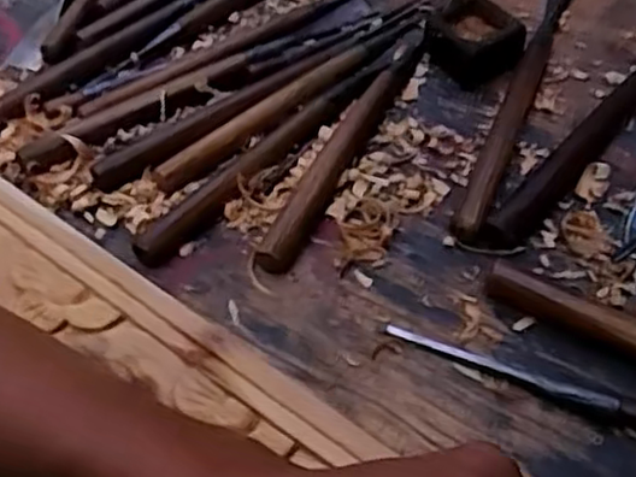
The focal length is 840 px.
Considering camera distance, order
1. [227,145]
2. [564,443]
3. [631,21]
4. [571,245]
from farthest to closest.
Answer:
1. [631,21]
2. [227,145]
3. [571,245]
4. [564,443]

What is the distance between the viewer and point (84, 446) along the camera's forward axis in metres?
0.294

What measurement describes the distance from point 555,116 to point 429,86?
0.080m

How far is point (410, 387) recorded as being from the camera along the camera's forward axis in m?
0.400

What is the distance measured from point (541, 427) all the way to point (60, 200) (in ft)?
0.955

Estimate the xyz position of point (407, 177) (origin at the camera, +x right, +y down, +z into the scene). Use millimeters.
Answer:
(52, -34, 485)

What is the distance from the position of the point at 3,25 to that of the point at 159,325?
31.0 centimetres

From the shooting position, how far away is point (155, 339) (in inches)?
15.38

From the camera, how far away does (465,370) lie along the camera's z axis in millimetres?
401

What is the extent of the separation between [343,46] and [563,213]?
18.4 centimetres

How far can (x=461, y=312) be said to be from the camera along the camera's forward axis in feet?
1.395

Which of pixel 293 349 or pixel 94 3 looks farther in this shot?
pixel 94 3

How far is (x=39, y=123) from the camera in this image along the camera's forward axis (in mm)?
517

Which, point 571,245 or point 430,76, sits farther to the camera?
point 430,76

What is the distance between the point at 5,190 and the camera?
0.456 meters

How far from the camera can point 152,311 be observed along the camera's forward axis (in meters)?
0.401

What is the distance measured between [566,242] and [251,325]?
6.81 inches

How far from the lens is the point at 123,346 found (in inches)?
15.32

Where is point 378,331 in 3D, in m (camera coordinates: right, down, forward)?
(0.030, 0.047, 0.417)

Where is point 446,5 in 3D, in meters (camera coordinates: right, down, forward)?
(0.085, -0.152, 0.560)

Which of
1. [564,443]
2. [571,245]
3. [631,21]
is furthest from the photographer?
[631,21]

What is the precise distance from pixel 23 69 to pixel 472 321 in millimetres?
344
